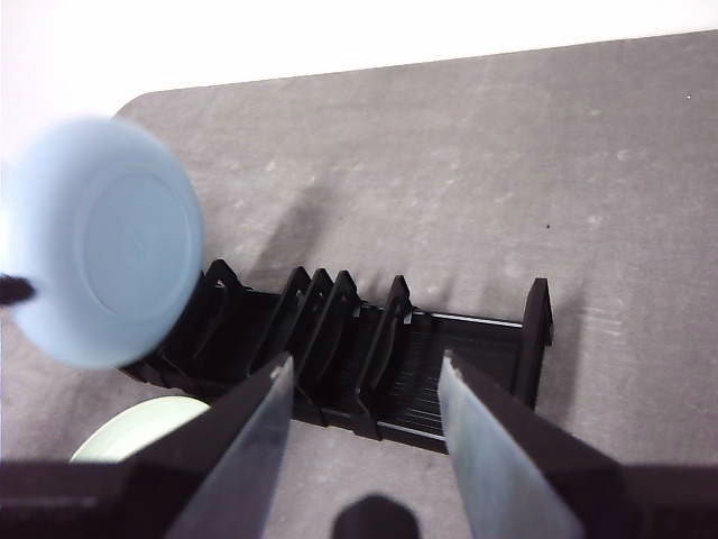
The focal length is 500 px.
Query: Would the hand remain short of the rack at pixel [370, 349] following a 0.3 m forward move along its axis?
(A) Yes (B) No
Result: (B)
